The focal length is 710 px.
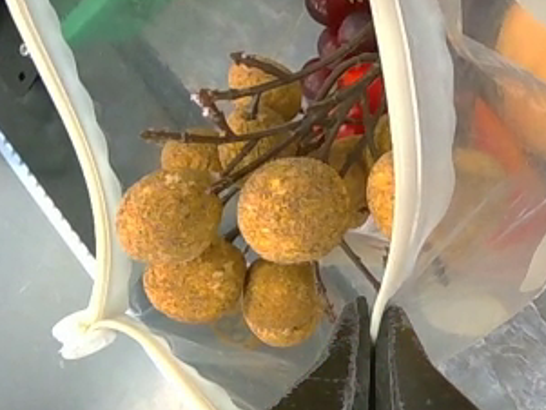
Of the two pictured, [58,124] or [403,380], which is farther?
[58,124]

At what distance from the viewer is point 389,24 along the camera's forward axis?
0.118 meters

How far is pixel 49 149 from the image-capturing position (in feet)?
1.705

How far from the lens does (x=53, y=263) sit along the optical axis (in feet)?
1.738

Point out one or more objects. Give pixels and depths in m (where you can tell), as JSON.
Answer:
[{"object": "tan berries", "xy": [242, 213], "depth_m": 0.169}, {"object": "stiffer zipper", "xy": [22, 24]}]

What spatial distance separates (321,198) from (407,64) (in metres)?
0.056

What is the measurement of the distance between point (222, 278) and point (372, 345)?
70 mm

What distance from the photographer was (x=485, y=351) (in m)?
0.355

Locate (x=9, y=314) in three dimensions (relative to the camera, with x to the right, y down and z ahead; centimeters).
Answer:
(-19.3, 8.2, 56.0)

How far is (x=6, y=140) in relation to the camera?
54.7 centimetres

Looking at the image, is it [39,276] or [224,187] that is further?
[39,276]

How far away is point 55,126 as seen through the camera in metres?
0.514

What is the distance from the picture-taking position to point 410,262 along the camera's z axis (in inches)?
4.82

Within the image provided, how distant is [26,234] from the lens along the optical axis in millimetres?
543

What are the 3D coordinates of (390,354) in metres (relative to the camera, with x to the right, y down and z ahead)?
(0.019, 0.024, 0.112)

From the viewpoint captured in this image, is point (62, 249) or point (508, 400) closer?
point (508, 400)

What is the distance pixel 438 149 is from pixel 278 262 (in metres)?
0.065

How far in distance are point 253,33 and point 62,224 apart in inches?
8.08
